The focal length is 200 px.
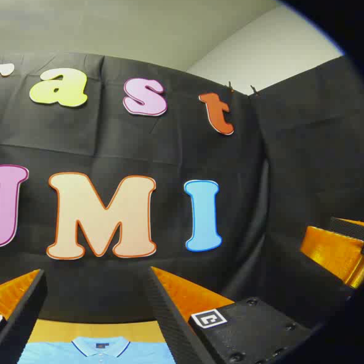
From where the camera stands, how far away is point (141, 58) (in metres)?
2.189

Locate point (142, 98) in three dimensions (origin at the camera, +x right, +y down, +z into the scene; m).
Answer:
(-0.138, -0.402, 0.766)

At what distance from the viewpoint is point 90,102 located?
64.6 centimetres

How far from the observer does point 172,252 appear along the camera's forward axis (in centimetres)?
61.5

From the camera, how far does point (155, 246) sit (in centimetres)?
59.3

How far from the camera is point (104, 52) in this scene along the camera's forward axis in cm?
192.4

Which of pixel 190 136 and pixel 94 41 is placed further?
pixel 94 41

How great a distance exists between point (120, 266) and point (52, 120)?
0.613 meters

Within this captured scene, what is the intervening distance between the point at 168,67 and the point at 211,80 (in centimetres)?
27.1

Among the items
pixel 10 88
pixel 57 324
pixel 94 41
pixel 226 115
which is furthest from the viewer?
pixel 94 41

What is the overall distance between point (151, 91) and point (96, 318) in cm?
104.8

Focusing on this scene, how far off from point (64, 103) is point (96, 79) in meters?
0.214

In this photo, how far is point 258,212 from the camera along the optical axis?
84.9 cm

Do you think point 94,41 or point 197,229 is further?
point 94,41

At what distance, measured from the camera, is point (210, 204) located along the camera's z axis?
2.351 feet

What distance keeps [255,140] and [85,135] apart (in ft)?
2.632

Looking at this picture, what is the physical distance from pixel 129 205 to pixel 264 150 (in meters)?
0.743

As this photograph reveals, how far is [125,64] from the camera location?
2.676 ft

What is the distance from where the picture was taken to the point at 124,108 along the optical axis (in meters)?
0.713

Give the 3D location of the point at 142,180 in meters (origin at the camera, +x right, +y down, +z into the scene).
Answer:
(-0.130, -0.007, 0.633)

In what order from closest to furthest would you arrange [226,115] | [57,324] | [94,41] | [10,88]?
1. [57,324]
2. [10,88]
3. [226,115]
4. [94,41]

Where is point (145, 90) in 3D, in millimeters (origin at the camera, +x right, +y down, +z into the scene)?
(-128, -461, 791)
